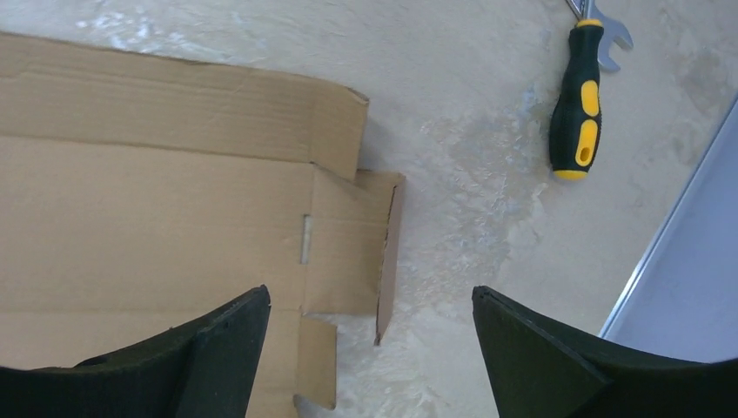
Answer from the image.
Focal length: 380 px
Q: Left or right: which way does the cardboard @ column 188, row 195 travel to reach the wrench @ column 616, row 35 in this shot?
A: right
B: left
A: A
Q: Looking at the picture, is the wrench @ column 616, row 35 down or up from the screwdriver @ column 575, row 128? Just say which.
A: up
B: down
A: A
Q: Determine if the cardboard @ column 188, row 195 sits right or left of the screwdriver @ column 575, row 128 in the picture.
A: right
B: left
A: B
